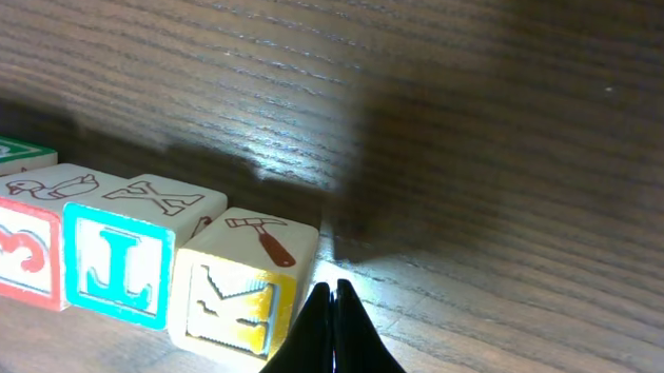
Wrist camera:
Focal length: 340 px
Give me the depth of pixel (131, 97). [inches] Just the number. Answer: 4.0
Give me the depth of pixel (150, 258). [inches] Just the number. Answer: 3.1
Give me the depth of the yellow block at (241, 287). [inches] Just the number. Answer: 3.1
